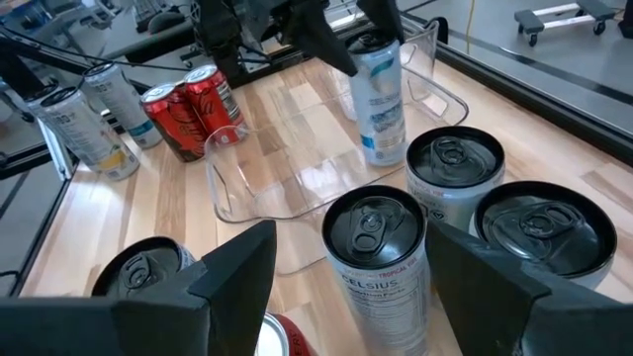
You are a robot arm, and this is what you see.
If a sideways scanning beam hits the black-topped can located at x=537, y=221 after the dark can located at x=154, y=258, is it travelling toward the right or left?

Right

After the wrist spins the camera half a turn around its viewing axis, where would the dark can located at x=154, y=258 be relative to the black-topped can located at x=537, y=221: left or right?

Right

